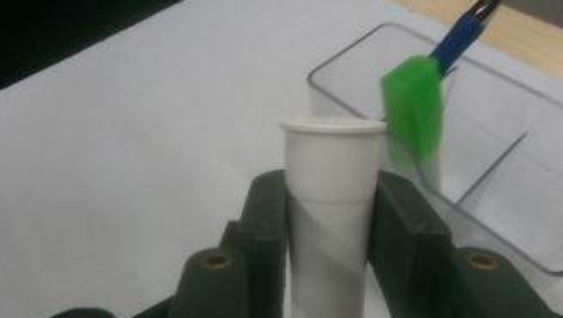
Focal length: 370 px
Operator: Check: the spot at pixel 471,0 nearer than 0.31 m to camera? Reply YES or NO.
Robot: NO
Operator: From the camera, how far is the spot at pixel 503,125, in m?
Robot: 0.174
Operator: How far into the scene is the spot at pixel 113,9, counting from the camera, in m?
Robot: 0.437
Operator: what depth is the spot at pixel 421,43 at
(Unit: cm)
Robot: 18.6
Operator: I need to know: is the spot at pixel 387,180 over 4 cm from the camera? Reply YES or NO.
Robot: YES
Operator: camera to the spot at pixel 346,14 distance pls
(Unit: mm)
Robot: 378
